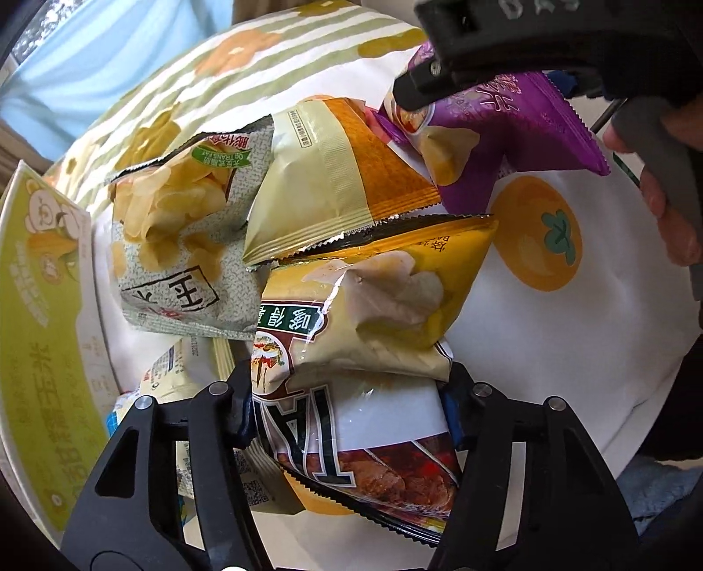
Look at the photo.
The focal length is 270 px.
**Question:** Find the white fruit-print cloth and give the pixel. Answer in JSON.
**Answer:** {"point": [571, 343]}

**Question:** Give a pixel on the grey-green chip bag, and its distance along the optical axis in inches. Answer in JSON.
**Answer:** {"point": [175, 237], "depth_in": 4.0}

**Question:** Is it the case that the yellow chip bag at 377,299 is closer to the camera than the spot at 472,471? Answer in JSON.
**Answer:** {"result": false}

